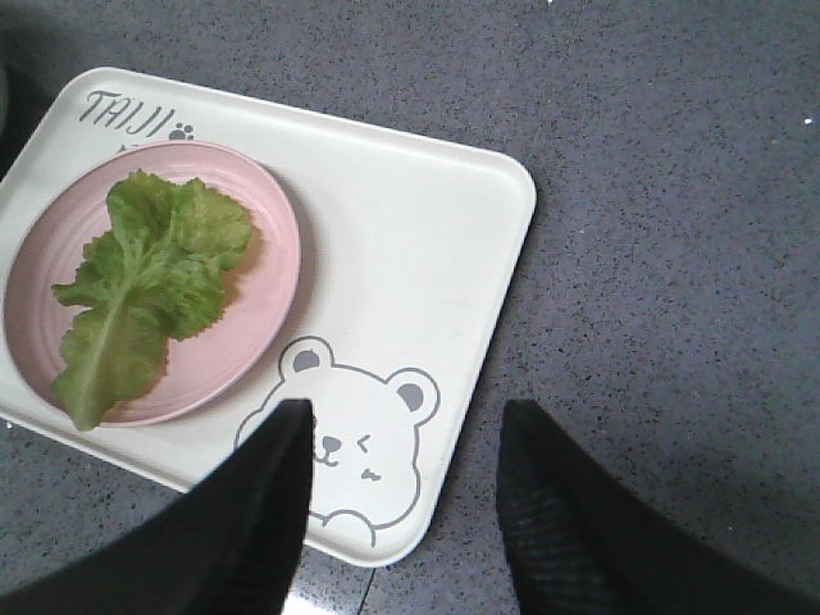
Operator: relative to the tray at 414,221, is the pink plate at 206,364 left or right in the picture?
A. left
B. right
Robot: A
Operator: Is the gripper's fingertip position short of the tray at 414,221 after moving 10 cm forward?
A. Yes
B. No
Robot: A
